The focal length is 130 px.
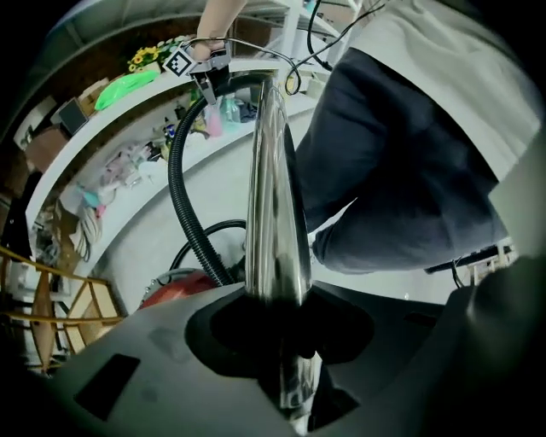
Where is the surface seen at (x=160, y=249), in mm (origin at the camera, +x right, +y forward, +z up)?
(-627, 553, -174)

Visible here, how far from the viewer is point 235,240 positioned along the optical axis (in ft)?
2.119

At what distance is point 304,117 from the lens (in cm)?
129.4

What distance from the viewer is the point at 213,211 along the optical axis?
689 millimetres

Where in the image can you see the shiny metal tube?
[273, 189]

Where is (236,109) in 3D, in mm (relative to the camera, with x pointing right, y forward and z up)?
(-247, 644, 667)

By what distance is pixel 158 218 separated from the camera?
2.005 feet

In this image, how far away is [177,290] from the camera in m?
0.186

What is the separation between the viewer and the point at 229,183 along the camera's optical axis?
77.6 cm

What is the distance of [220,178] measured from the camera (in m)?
0.779

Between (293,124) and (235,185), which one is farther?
(293,124)

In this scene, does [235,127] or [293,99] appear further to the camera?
[293,99]

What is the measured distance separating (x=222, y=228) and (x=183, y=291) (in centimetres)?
46.8

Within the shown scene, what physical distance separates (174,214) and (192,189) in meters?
0.187

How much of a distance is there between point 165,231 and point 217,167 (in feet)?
1.714

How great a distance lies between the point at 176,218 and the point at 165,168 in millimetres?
286

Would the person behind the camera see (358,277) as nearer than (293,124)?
Yes

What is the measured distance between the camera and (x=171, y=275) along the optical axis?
0.824ft
